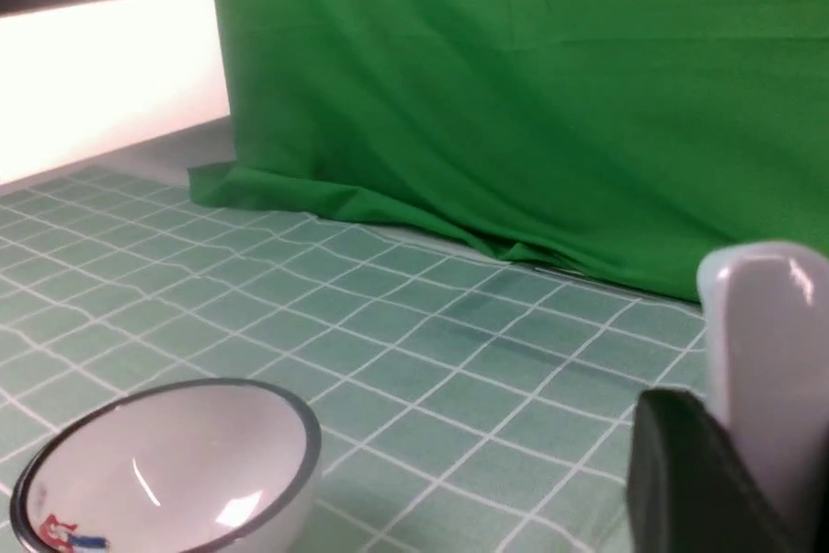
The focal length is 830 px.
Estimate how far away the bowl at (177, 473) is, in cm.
32.3
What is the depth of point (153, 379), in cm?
46.7
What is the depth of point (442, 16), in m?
0.57
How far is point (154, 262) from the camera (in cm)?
61.6
